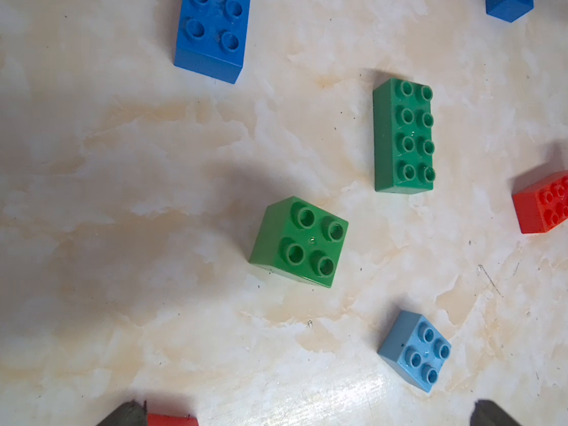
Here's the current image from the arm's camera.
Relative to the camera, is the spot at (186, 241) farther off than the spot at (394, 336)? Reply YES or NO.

NO

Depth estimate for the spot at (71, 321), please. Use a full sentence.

Seen from the camera, the spot at (71, 321) lies at a depth of 14.9 cm.

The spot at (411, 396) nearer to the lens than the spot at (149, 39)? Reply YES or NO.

NO

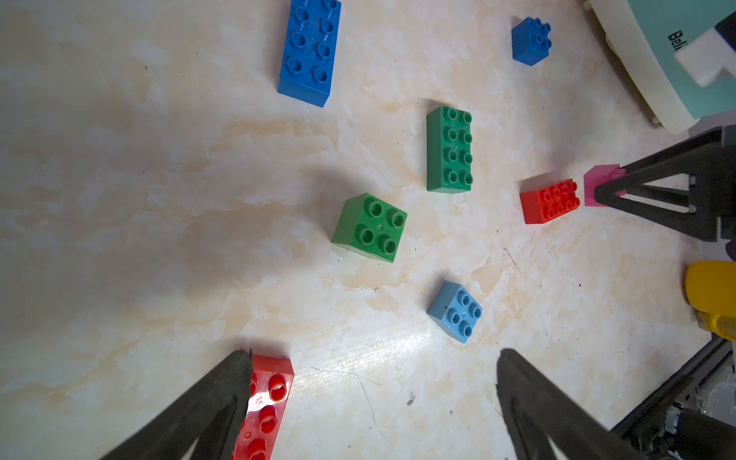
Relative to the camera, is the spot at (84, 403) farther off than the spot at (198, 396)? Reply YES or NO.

YES

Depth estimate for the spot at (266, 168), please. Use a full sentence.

Seen from the camera, the spot at (266, 168) lies at a depth of 16.6 cm.

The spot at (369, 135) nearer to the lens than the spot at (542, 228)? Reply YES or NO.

YES

